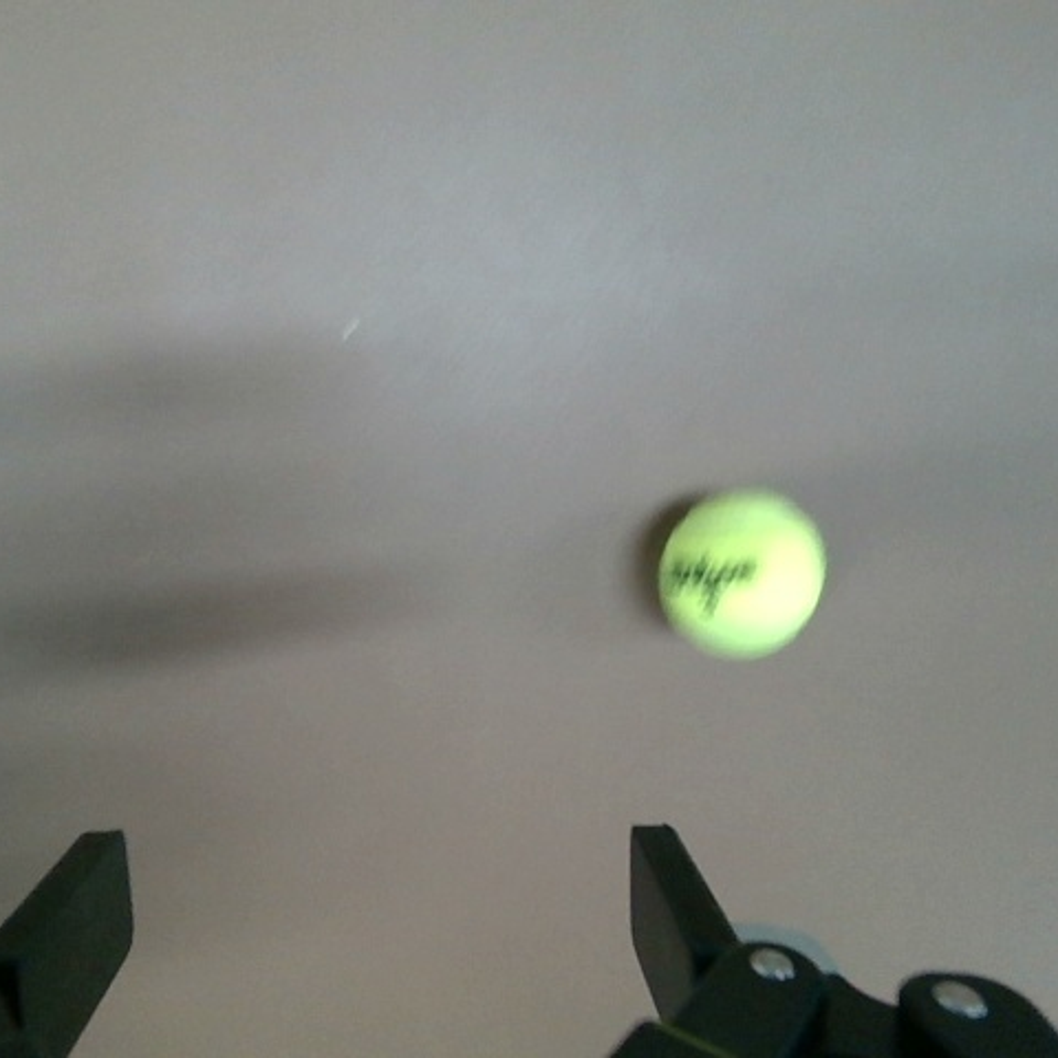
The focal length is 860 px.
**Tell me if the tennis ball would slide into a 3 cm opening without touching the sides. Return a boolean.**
False

